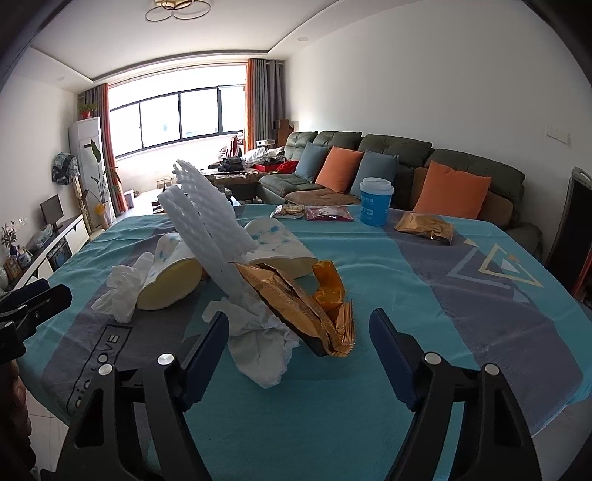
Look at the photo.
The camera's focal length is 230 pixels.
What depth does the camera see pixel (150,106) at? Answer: 333.1 cm
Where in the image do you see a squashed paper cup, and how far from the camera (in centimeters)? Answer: (173,273), 19.1 cm
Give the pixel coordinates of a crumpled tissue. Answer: (122,292)
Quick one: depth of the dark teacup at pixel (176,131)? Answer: I can't answer that: there isn't a dark teacup in the photo.
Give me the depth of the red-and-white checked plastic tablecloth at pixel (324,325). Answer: I can't tell, because I don't see any red-and-white checked plastic tablecloth.
